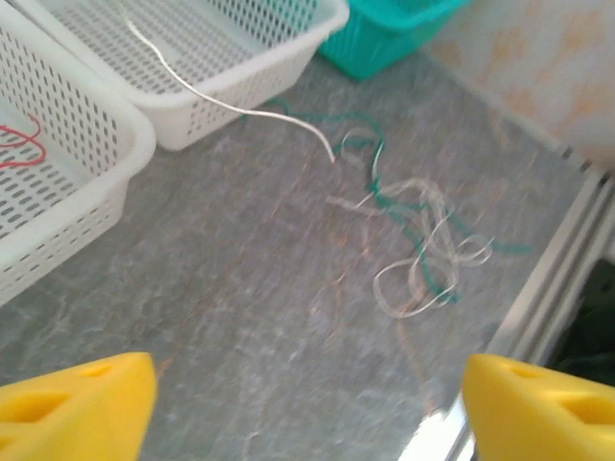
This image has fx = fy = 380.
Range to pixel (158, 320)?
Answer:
0.302 m
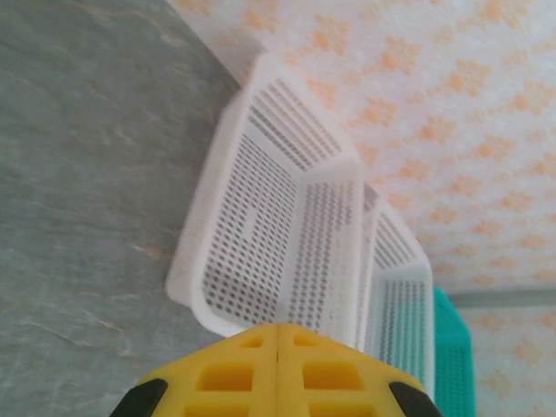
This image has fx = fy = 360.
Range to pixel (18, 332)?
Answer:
0.275 m
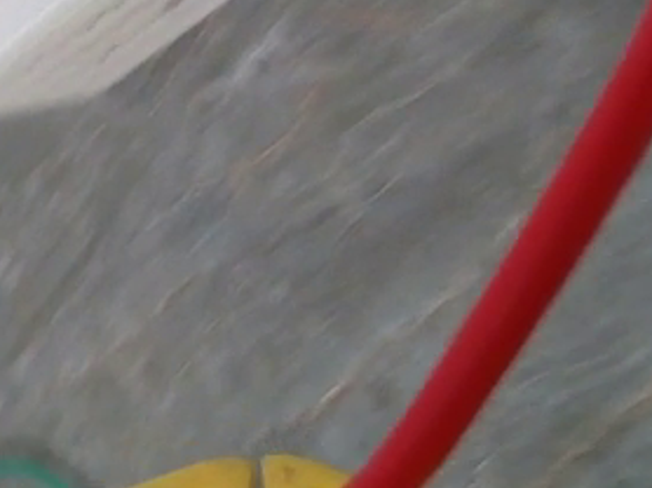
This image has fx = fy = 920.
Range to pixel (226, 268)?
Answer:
0.273 m
